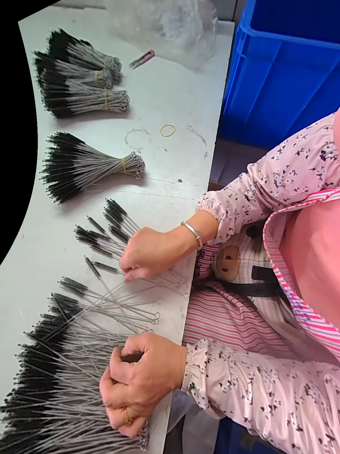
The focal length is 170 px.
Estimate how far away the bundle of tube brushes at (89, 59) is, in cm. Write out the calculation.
Edge pixels: (48, 40), (121, 69)
True span ≈ 22.6 cm
Span in the image = √((121 − 48)² + (69 − 40)²) = 79 px
Depth = focal length × true span ÷ span in the image = 170 × 22.6 ÷ 79 = 48.6 cm
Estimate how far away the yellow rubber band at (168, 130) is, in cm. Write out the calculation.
Edge pixels: (159, 130), (175, 130)
True span ≈ 4.1 cm
Span in the image = 175 − 159 = 16 px
Depth = focal length × true span ÷ span in the image = 170 × 4.1 ÷ 16 = 43.6 cm
